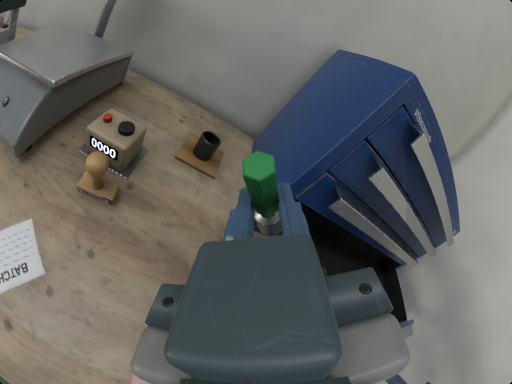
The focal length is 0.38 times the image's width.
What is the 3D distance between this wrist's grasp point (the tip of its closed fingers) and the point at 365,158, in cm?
15.9

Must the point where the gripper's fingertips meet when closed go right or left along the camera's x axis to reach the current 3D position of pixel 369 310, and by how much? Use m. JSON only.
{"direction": "right", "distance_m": 0.025}

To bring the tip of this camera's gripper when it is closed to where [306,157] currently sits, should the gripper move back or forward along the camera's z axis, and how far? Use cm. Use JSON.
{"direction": "forward", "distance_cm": 9.9}

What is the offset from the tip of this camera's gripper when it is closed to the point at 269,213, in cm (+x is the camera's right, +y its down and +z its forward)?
(0.3, 1.7, -0.9)

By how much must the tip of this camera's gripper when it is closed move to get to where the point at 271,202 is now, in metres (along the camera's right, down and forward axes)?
(0.003, 0.007, -0.027)

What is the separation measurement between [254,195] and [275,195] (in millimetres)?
16

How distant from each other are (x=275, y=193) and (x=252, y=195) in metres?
0.016

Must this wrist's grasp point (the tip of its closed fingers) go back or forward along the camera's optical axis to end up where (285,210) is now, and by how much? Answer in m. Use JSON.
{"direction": "back", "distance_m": 0.047}

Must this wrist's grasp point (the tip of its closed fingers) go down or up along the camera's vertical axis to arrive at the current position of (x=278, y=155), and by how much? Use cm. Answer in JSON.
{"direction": "up", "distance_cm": 7.0}

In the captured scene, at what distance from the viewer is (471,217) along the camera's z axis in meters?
0.395

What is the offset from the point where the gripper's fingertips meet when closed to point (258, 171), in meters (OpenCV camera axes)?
(-0.007, -0.013, -0.061)

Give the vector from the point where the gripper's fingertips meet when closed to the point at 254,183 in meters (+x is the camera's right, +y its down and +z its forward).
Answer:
(-0.009, -0.006, -0.058)

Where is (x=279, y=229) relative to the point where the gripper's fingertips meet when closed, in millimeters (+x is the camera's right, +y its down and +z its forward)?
(18, 40, 41)

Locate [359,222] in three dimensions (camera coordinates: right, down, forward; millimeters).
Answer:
(165, 49, 273)

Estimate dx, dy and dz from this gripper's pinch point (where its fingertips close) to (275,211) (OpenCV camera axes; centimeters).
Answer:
(0.8, 1.6, -0.3)

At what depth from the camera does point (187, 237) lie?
0.271 meters

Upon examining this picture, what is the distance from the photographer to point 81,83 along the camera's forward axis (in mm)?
200

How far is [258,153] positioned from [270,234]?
0.125 meters

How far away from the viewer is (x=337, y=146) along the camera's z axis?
221 millimetres

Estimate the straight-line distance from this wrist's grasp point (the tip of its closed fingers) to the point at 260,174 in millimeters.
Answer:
63
